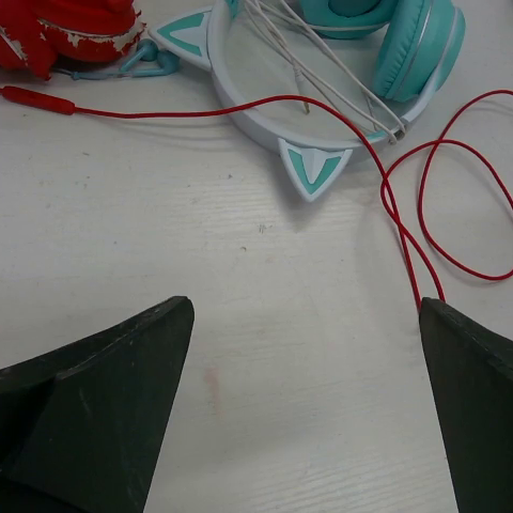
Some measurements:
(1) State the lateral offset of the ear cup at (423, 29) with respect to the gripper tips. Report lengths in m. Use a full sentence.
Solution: The horizontal offset in the image from the tool tip to the ear cup at (423, 29) is 0.079m to the right.
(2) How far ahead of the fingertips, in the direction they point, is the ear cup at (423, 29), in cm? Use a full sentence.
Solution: Along where the gripper points, the separation between its tips and the ear cup at (423, 29) is 23.7cm.
